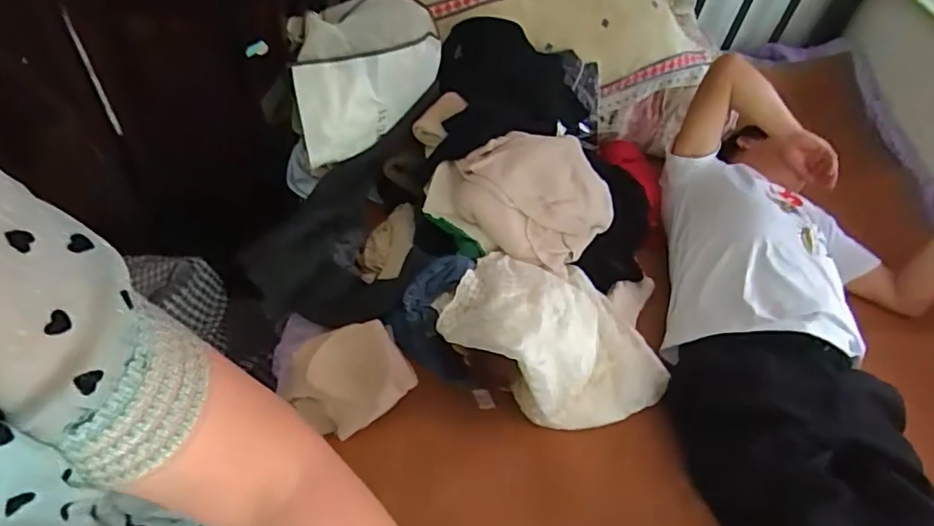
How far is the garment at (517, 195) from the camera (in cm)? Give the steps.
Endpoints: (423, 204), (613, 205)
Real span ≈ 36.1 cm
Span in pixels = sqrt((613 - 423)^2 + (205 - 204)^2) = 190 px
Focal length ≈ 560 px
Distance = focal length * real span / span in pixels = 560 * 36.1 / 190 = 106.4 cm
